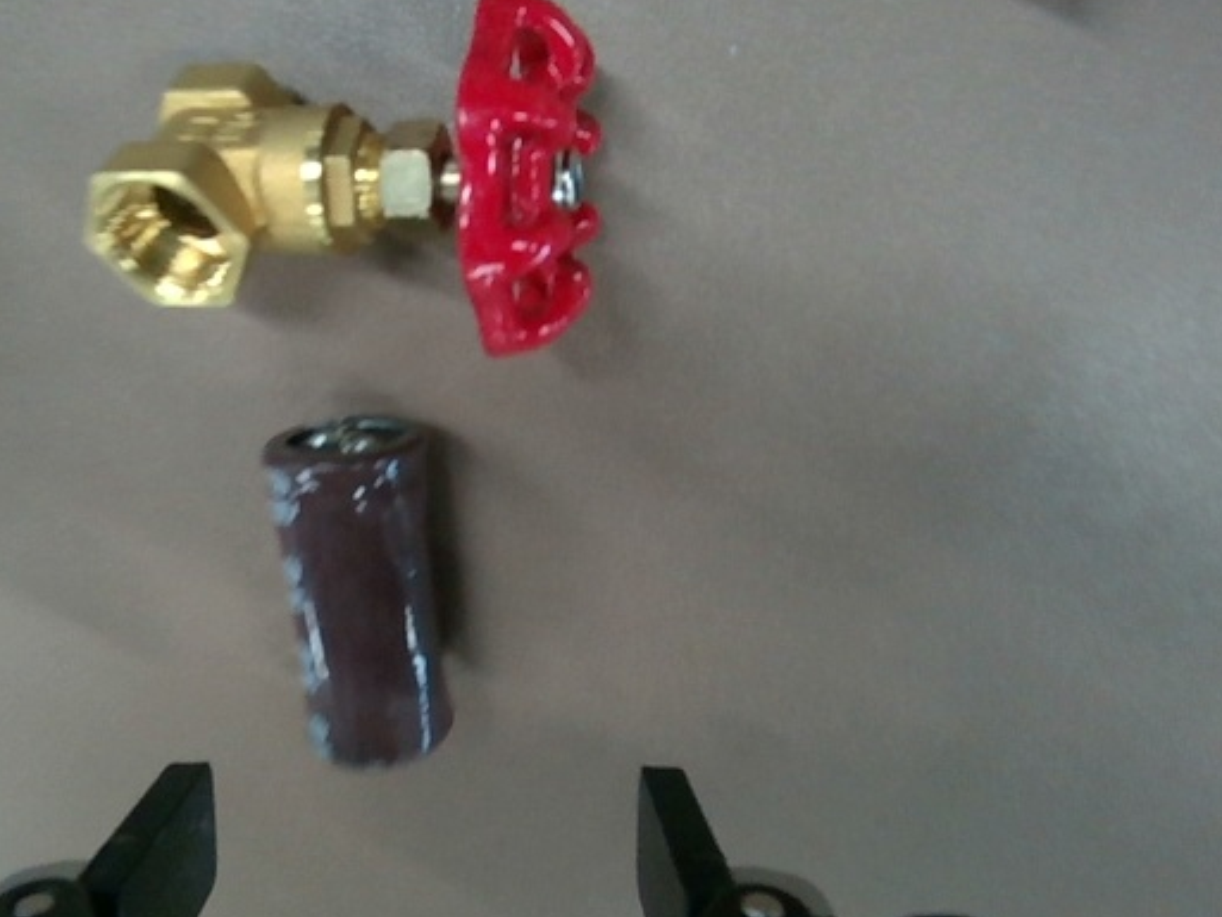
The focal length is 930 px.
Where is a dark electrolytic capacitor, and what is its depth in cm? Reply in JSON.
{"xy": [348, 475], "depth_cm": 15.7}
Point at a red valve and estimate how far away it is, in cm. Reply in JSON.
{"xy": [525, 129], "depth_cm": 11.7}
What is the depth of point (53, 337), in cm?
18.2
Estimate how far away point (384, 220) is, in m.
0.142
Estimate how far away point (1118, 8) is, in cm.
14.3
